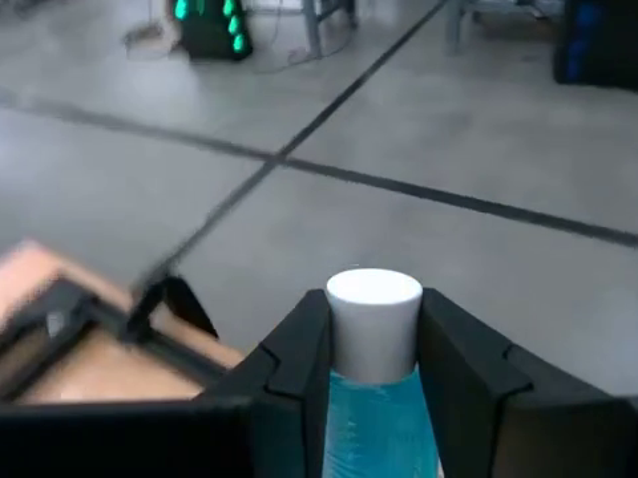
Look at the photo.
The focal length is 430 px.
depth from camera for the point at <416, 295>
roughly 0.09 metres
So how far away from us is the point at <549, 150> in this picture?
roughly 1.84 metres
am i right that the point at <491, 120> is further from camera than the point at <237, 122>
no
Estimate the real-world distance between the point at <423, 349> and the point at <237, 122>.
roughly 2.52 metres
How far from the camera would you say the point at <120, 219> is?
roughly 1.99 metres
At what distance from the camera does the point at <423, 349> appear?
roughly 0.09 metres
